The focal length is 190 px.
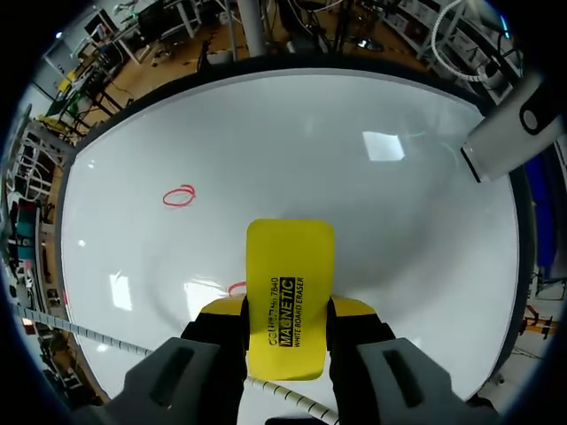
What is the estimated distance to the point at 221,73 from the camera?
18.6 centimetres

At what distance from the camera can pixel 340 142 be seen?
0.157m

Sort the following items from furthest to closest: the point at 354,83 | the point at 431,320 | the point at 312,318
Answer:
the point at 354,83, the point at 431,320, the point at 312,318

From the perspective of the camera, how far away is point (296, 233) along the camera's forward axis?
10.0cm

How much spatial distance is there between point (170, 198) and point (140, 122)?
0.154 m

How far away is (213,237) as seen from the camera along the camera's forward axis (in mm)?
147

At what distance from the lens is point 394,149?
15.4cm

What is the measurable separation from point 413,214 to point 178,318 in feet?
0.784

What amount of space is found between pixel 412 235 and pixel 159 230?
23.7 cm

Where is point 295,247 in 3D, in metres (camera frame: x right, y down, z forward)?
(0.004, 0.016, 0.098)

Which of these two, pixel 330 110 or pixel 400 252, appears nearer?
pixel 400 252

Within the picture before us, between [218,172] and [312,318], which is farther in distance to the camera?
[218,172]

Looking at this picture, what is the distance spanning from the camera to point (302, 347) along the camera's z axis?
84 mm

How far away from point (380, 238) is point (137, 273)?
24.0cm

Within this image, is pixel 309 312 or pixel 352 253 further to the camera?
pixel 352 253

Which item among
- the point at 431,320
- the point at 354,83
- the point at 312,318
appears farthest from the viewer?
the point at 354,83

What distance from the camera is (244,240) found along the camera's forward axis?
5.74 inches

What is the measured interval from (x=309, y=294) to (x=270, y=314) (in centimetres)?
2.3

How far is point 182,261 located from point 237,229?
2.40 inches

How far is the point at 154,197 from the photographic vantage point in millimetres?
157

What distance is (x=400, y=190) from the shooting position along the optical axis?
14.7 centimetres

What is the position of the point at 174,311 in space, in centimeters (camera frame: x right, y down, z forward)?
(-10.9, 9.0, 13.7)

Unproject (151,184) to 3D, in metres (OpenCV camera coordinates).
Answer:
(-0.146, -0.034, 0.159)
